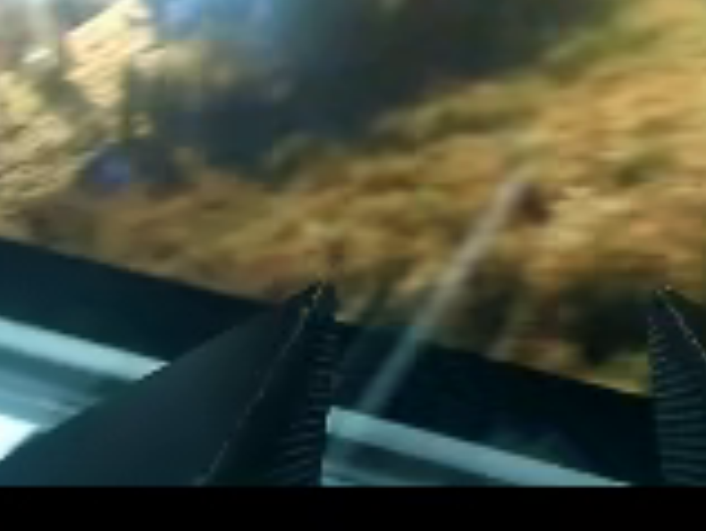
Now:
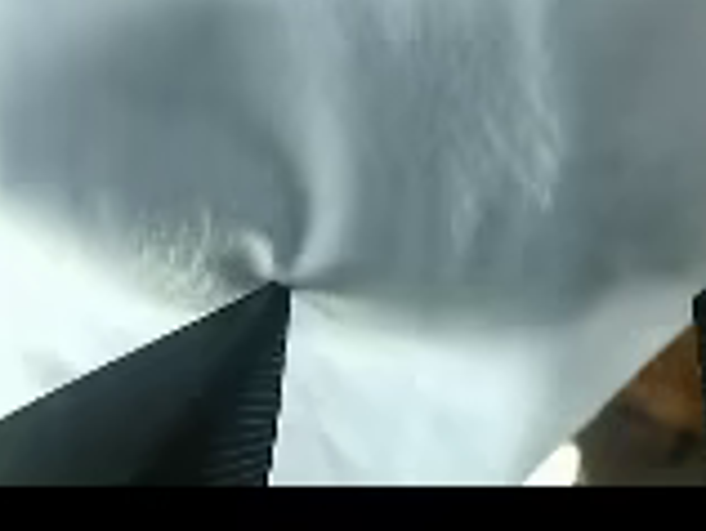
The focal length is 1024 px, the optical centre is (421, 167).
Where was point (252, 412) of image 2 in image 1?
on the gripper
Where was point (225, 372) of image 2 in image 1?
on the gripper
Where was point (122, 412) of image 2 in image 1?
on the gripper
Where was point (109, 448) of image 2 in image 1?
on the gripper
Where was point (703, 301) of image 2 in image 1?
on the gripper
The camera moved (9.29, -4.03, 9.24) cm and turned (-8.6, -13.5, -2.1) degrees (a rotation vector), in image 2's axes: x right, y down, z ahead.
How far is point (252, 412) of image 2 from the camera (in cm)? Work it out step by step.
Same point in image 1: it moves with the camera, so can't triangulate
Depth by eye ~ 14.9 cm
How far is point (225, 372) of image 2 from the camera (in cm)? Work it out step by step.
Same point in image 1: it moves with the camera, so can't triangulate
Depth by eye ~ 13.5 cm
